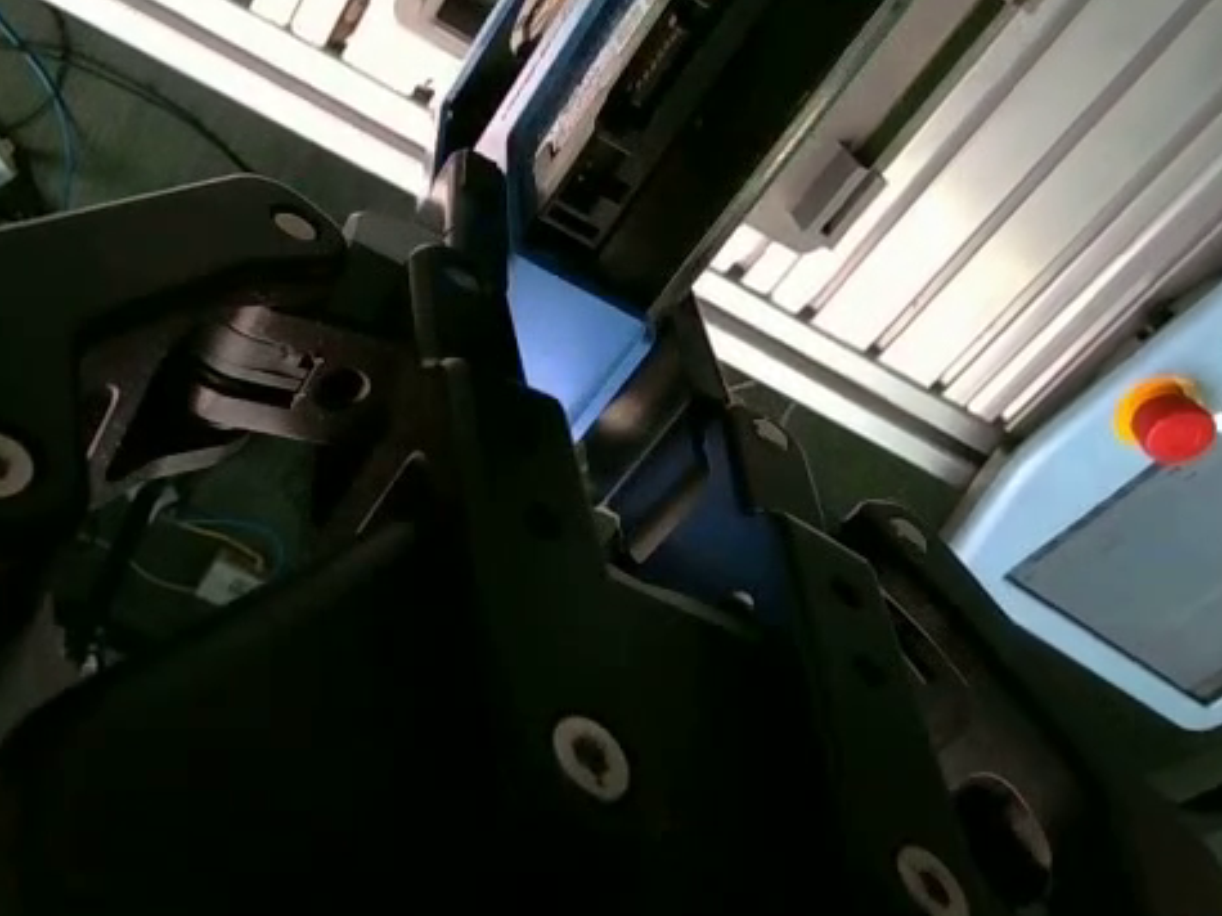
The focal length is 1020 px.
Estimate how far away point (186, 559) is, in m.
1.660
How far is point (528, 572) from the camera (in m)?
0.080
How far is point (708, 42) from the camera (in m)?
0.134
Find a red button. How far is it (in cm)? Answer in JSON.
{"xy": [1176, 428], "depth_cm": 42.2}
